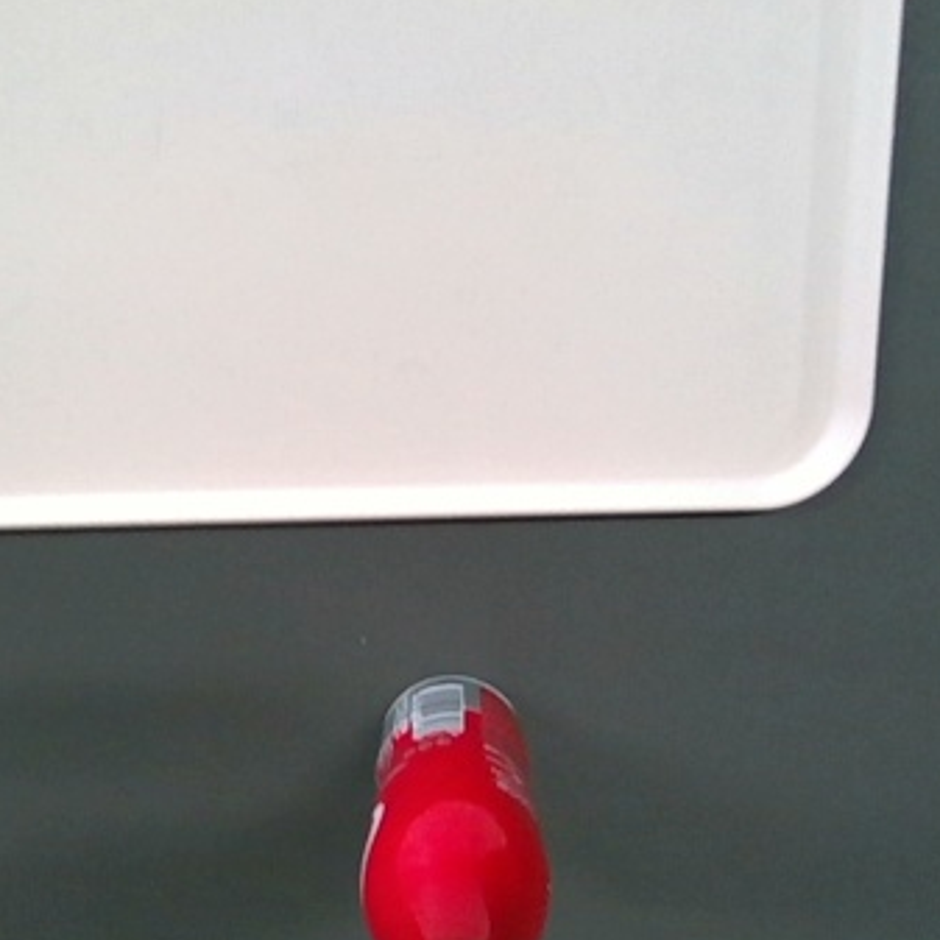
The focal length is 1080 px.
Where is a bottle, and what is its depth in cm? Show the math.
Location: (456, 874)
Edges: (364, 905), (548, 905)
Apparent size = 548 - 364 = 184 px
True size ≈ 4.9 cm
Depth = focal length · true size / apparent size = 1080 · 4.9 / 184 = 28.8 cm
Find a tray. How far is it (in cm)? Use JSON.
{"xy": [90, 230], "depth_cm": 35.4}
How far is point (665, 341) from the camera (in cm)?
36.1
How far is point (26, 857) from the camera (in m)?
0.412
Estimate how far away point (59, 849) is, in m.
0.411
